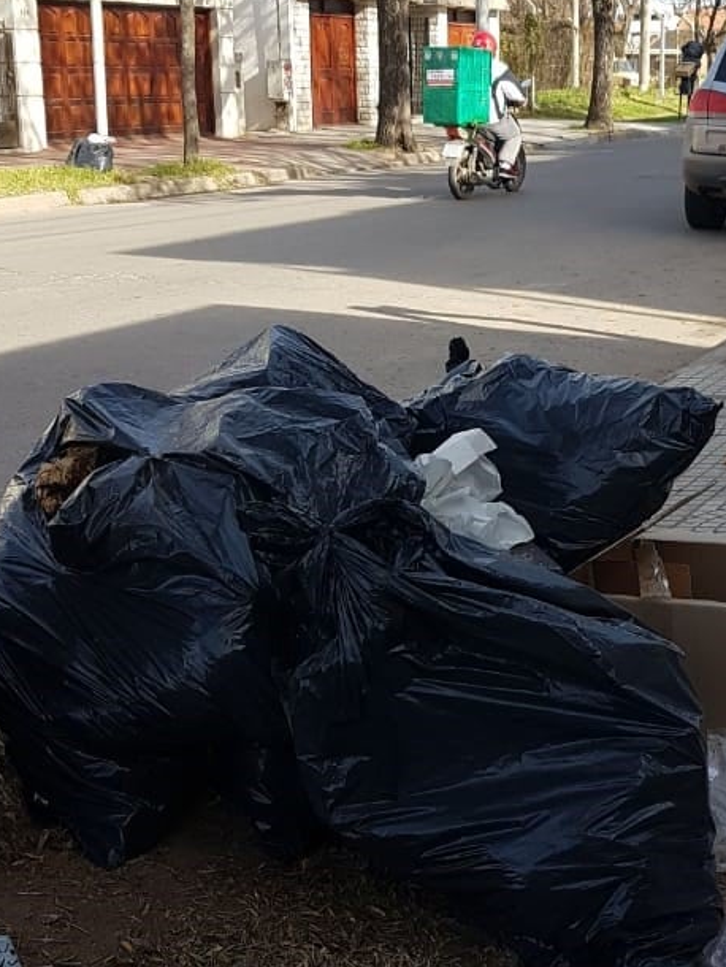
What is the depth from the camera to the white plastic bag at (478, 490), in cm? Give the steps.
Edges: (454, 434), (505, 551)
Actual span parallel to the image plane ≈ 25.5 cm
Span in the image = √((505 − 454)² + (551 − 434)²) = 128 px
Focal length ≈ 1750 px
Distance from the camera = focal length × actual span / span in the image = 1750 × 25.5 / 128 = 348.6 cm
